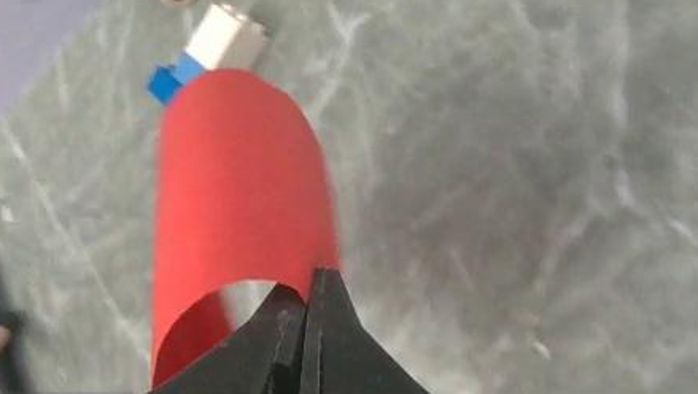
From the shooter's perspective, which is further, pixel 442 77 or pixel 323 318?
pixel 442 77

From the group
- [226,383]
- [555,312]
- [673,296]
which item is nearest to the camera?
[226,383]

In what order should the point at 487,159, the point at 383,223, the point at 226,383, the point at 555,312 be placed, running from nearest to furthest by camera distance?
the point at 226,383 → the point at 555,312 → the point at 487,159 → the point at 383,223

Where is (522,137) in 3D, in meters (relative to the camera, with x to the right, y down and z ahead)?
(0.094, -0.033, 0.377)

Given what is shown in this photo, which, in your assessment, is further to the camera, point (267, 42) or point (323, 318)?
point (267, 42)

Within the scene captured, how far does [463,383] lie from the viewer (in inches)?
14.83

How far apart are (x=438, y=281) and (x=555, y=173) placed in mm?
88

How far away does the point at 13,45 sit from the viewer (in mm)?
582

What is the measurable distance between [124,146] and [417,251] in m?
0.265

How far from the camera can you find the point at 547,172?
0.368 m

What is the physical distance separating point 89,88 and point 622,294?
0.440 meters

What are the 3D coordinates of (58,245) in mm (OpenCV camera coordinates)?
(-240, 40, 564)

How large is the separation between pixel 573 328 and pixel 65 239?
1.329 ft

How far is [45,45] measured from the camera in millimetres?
595

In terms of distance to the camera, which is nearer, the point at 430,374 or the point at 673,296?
the point at 673,296

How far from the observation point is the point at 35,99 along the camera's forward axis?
605 mm

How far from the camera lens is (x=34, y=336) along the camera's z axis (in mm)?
565

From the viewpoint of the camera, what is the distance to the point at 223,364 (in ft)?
0.291

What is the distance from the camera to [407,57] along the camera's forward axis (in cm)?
42.0

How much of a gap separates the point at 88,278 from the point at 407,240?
0.278 metres

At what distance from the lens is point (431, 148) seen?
15.91 inches

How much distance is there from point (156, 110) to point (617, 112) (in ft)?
1.093

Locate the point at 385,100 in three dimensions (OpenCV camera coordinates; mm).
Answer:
(22, -59, 423)
